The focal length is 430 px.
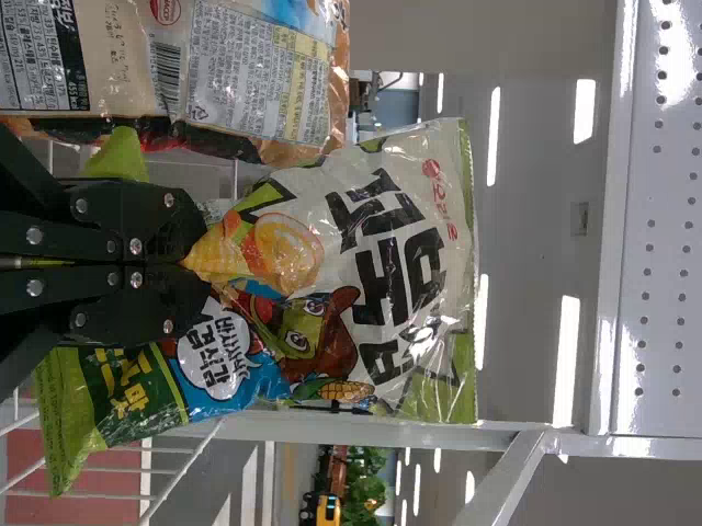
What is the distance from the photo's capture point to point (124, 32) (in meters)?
0.20

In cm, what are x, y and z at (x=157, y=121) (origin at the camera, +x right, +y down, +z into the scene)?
(-10.6, -7.4, 22.8)

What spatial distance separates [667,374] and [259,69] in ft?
1.05

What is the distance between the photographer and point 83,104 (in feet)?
0.66

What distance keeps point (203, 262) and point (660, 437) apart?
31.7 cm

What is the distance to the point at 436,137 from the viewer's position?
22.2cm

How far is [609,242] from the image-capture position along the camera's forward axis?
0.28 meters

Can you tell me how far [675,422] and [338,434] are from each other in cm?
22.7

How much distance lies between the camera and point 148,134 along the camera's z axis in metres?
0.23

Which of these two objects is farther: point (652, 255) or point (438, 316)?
point (652, 255)

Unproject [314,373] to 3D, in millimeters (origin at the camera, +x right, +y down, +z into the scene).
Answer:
(-18, 48, 184)

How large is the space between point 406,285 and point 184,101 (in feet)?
0.49

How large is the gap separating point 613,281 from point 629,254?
0.02 meters

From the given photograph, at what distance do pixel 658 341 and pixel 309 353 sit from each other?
24.5 cm

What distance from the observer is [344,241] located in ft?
0.59

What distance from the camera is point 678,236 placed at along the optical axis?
0.930 ft

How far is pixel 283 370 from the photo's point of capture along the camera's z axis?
184 millimetres

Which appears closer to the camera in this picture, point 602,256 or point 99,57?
point 99,57

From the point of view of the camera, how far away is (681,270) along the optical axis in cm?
28.5

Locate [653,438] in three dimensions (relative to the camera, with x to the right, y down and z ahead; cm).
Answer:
(20.0, 12.1, 28.9)

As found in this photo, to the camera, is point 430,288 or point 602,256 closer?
point 430,288
